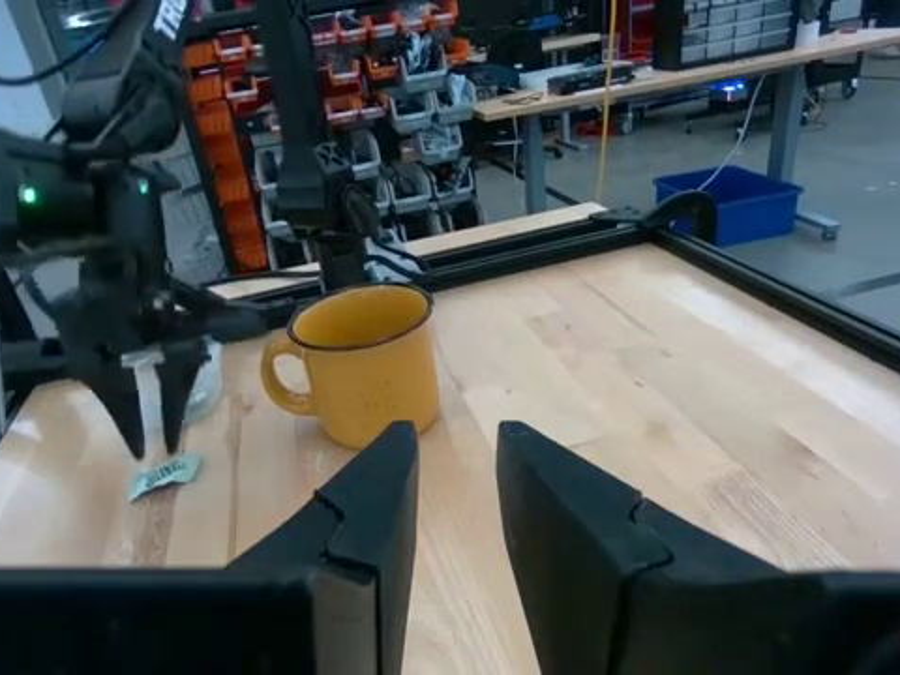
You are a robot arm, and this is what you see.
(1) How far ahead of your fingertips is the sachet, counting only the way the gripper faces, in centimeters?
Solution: 30.5
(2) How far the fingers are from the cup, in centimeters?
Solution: 30.8
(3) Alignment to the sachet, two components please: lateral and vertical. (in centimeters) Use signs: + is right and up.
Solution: (-18.7, -20.7)
